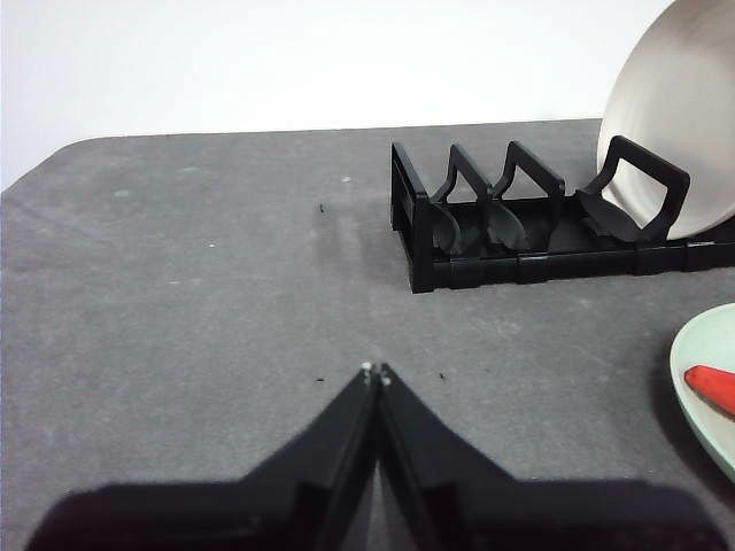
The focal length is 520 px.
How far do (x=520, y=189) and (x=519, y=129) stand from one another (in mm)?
239

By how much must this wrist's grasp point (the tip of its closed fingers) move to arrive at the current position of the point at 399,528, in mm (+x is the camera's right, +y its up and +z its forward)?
(4, -19, -38)

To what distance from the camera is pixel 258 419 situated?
28.6 centimetres

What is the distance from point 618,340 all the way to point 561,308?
45mm

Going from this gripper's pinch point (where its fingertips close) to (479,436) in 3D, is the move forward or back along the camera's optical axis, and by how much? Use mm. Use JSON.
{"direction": "forward", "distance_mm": 142}

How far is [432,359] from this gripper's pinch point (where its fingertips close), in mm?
198

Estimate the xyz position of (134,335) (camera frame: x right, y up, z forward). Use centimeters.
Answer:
(-16.1, -4.0, 35.0)

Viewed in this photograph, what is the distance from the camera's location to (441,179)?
23.34 inches

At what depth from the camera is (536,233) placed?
448 millimetres

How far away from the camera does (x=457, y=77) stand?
0.74m

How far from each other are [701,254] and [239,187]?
1.446ft

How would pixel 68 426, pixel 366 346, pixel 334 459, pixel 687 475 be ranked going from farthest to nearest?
pixel 366 346 → pixel 68 426 → pixel 687 475 → pixel 334 459

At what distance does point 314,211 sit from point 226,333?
0.649 ft

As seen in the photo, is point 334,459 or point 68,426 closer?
point 334,459

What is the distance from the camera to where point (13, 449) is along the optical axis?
27.2 centimetres

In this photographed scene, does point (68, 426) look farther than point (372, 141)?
No

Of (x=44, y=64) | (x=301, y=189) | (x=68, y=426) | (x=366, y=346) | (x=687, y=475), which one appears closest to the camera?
(x=687, y=475)

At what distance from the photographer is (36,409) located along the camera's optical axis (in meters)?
0.29

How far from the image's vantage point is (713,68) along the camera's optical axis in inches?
16.31

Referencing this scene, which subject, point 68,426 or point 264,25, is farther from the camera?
point 264,25

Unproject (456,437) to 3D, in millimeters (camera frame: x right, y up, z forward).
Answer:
(14, -29, 93)

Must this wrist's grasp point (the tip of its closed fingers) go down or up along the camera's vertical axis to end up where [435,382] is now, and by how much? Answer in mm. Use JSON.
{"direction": "down", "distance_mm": 36}

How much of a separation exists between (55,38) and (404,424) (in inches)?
30.74

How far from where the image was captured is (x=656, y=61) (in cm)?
45.9

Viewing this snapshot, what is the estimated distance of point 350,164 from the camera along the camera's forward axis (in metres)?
0.63

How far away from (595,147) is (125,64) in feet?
2.04

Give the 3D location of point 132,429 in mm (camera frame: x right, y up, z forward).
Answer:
(-131, -83, 282)
